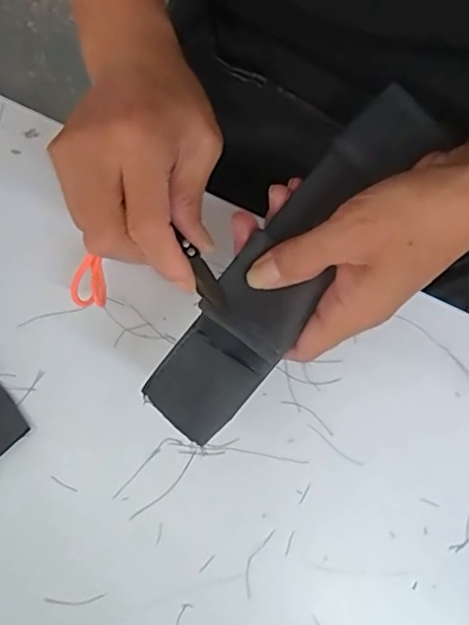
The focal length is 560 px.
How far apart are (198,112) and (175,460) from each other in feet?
0.68

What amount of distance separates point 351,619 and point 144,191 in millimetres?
276

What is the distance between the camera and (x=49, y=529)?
339 mm

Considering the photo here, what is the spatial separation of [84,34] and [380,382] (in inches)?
10.38

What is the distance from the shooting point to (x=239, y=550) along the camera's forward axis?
0.34 m

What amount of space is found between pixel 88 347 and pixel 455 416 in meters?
0.24

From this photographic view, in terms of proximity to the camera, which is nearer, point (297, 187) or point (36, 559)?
point (297, 187)

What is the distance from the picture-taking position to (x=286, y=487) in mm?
348

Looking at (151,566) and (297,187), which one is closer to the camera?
(297,187)

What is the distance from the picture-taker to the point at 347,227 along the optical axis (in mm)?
237

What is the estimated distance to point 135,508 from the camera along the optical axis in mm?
342

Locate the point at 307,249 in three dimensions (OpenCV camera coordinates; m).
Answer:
(0.032, -0.027, 0.246)

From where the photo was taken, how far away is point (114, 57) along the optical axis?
264 mm

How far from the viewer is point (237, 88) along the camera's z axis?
348 mm

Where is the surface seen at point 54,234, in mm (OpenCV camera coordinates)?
(-122, -53, 374)

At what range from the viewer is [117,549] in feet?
1.11

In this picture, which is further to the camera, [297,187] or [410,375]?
[410,375]

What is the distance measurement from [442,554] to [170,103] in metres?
0.30

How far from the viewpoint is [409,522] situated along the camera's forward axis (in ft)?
1.14

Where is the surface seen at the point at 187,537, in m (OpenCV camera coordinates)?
(-0.029, 0.137, 0.340)

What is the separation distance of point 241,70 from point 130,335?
178 mm
